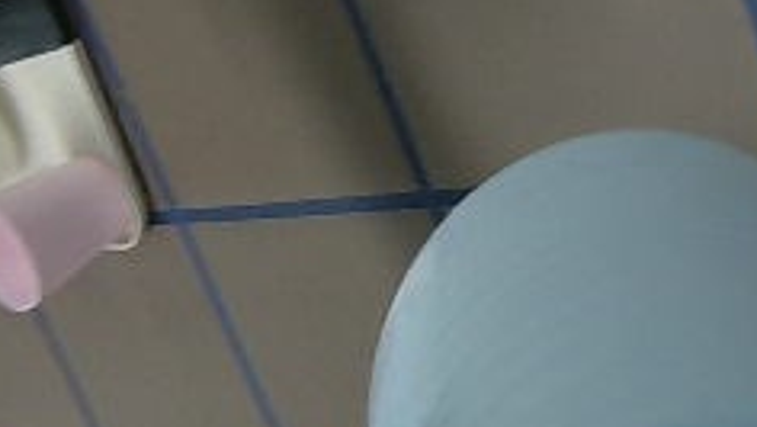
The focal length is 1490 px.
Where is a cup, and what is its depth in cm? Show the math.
Location: (27, 239)
Edges: (26, 179), (73, 273)
Span in the image = √((73 - 26)² + (273 - 179)²) = 105 px
Physical span ≈ 6.6 cm
Depth = focal length × physical span / span in the image = 1490 × 6.6 / 105 = 93.7 cm
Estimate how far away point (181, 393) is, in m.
1.06
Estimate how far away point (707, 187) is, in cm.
18.5
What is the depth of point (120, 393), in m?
1.11
